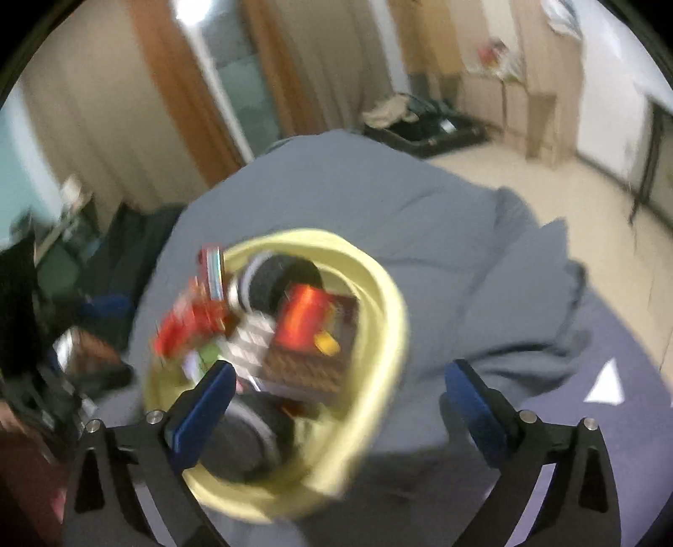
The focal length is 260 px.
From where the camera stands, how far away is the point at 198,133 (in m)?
1.532

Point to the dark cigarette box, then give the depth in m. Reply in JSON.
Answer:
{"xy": [311, 337], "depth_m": 0.190}

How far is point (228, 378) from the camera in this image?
10.4 cm

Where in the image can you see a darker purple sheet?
[643,449]

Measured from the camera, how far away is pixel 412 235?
0.988 feet

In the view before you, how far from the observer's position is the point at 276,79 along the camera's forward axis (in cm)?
138.0

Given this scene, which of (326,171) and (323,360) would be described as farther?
(326,171)

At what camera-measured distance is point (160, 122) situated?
131.9 cm

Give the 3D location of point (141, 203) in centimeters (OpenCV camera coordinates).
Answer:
(-161.9, -68.2, 160.6)

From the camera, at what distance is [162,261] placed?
1.467ft

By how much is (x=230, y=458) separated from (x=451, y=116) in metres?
1.971

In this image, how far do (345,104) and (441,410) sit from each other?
208.1cm

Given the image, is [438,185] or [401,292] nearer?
[401,292]

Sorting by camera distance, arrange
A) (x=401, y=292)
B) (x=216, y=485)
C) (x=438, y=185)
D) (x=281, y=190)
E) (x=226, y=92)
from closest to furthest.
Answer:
(x=216, y=485)
(x=401, y=292)
(x=438, y=185)
(x=281, y=190)
(x=226, y=92)

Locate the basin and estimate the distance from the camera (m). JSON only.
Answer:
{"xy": [383, 337], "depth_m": 0.201}

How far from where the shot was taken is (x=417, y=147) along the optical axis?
126.4 centimetres

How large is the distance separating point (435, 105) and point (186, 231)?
1706 mm

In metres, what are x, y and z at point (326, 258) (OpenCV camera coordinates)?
(-0.013, -0.029, 0.271)

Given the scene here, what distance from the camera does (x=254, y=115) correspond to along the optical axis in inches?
69.50

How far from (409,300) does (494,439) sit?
0.590 ft
